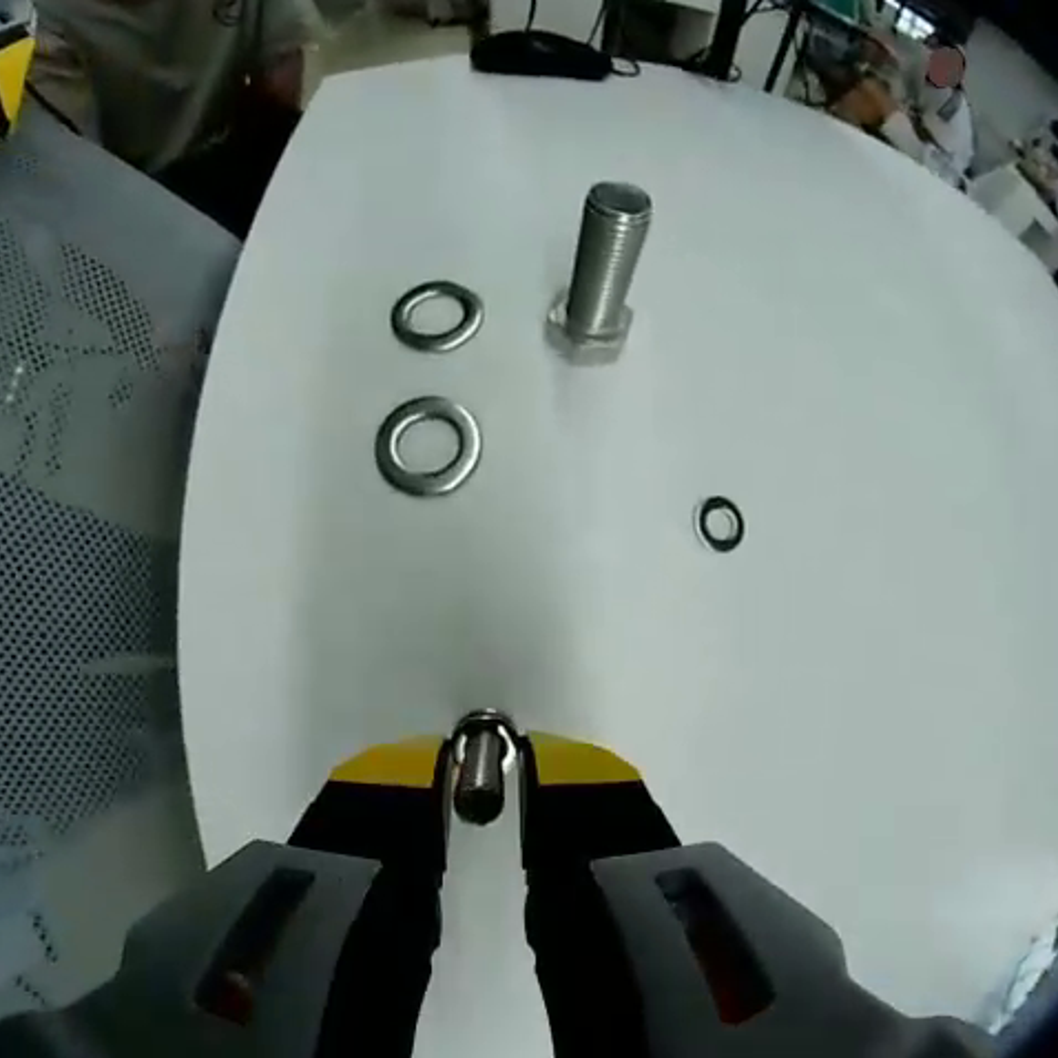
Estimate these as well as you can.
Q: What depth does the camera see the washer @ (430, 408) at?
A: Depth: 163 millimetres.
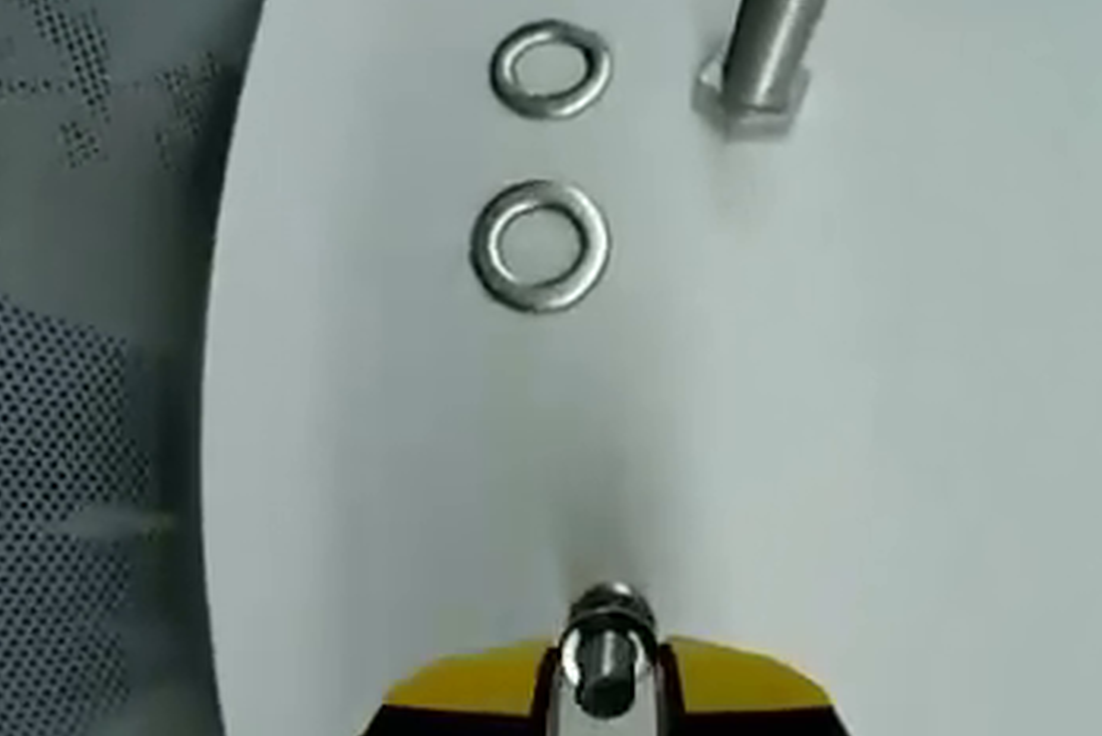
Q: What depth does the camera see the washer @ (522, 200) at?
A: Depth: 177 millimetres.
